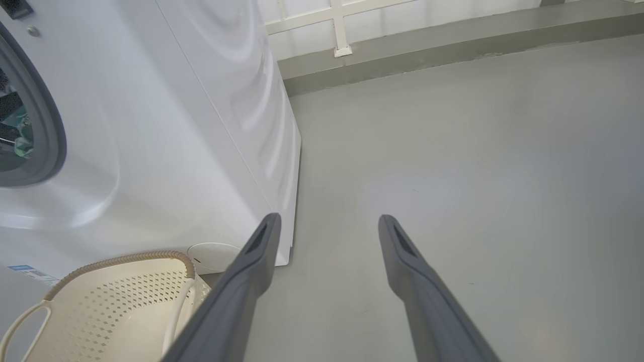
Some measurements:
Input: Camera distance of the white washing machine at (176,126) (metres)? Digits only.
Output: 0.234
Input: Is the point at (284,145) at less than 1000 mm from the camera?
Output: Yes
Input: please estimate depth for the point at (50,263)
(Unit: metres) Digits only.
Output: 0.430
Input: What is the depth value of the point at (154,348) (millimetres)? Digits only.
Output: 411
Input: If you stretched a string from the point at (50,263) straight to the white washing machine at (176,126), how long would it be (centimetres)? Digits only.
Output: 46.3
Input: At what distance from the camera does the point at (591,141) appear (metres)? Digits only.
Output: 0.482
